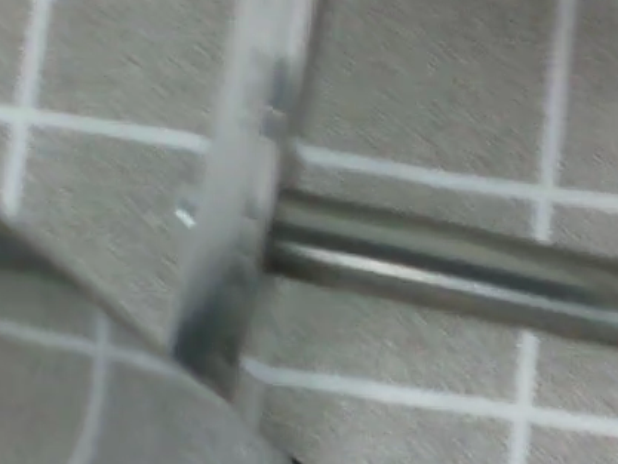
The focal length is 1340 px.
Say the depth of the spot at pixel (40, 28). Report lengths in cm. 24.2 cm.
What is the distance between the camera and the spot at pixel (185, 172) (cm)? 23.7 cm.
distance camera the spot at pixel (433, 183)
Report lengths in cm. 23.8 cm.
Please report the distance between the lens and the spot at pixel (11, 174). Report lengths in cm. 23.6 cm.
From this vantage point, how far off is the spot at pixel (568, 414) (cm)? 22.9 cm.
What is the depth value of the spot at pixel (538, 140) (cm)? 24.1 cm.
Along the viewing direction, how far away is the spot at pixel (366, 368) (cm)? 23.0 cm.
How far would I have to move to get from the spot at pixel (185, 172) to the spot at pixel (433, 183) in a straight line (cm)? 4.4 cm.
